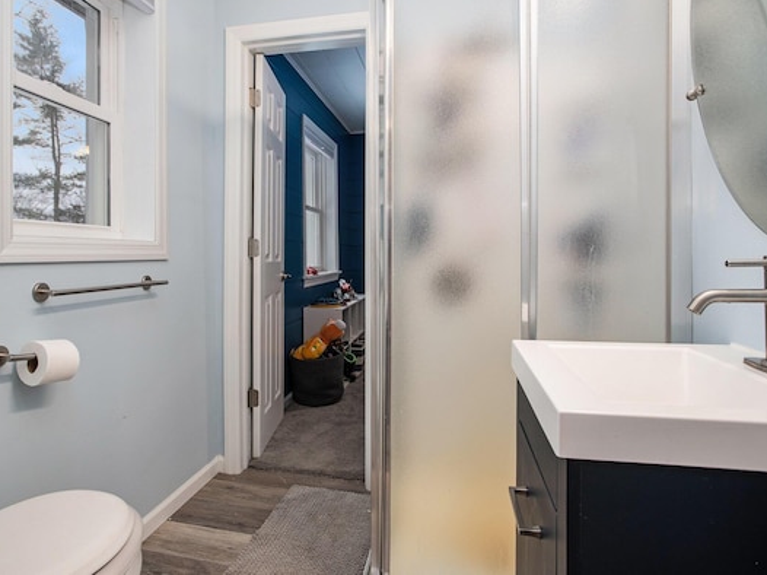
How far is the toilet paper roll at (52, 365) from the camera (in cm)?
122.8
